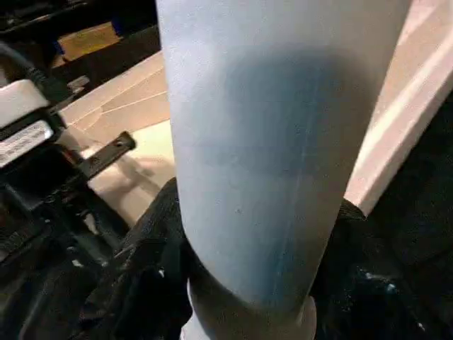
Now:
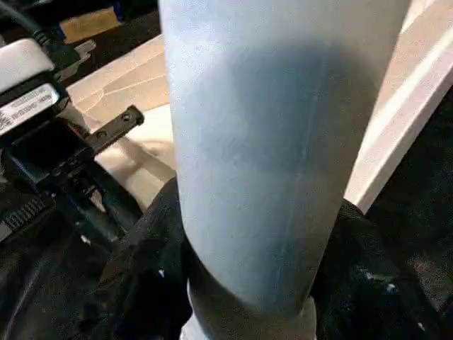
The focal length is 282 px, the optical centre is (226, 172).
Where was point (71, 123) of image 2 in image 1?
[66, 150]
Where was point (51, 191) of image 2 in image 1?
[44, 217]
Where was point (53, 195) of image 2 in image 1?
[47, 220]
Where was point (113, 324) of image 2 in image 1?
on the gripper
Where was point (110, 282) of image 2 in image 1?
on the gripper
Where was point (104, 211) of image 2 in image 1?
[97, 234]
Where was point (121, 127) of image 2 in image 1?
[114, 152]
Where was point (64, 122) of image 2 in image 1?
[59, 150]
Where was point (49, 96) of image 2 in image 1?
[43, 132]
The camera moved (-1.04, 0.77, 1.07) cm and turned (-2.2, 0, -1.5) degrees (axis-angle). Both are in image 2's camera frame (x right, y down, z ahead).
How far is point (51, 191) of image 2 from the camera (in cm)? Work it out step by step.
Same point in image 1: (44, 217)
Lens distortion: small
Corrected for the turn = (44, 217) rotated by (2.2, 0, 1.5) degrees = (44, 201)
Shift in y = 201 − 191 = 10 px
Pixels from centre = 201 − 172 = 29 px
Depth = (focal length × move down − pixels from centre × move ahead) / shift = (282 × 0.77 − 29 × 1.07) / 10 = (217.14 − 31.03) / 10 = 186.11 / 10 = 18.6 cm
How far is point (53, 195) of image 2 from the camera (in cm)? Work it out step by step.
Same point in image 1: (47, 220)
Lens distortion: small
Corrected for the turn = (47, 220) rotated by (2.2, 0, 1.5) degrees = (47, 204)
Shift in y = 204 − 195 = 9 px, too small to triangulate
Depth by eye ≈ 18.2 cm
